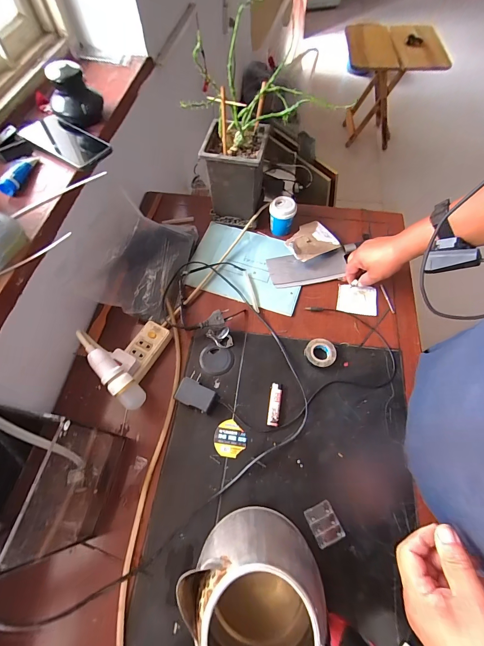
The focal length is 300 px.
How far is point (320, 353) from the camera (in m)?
0.56
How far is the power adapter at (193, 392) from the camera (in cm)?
53.5
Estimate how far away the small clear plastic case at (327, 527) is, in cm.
45.4
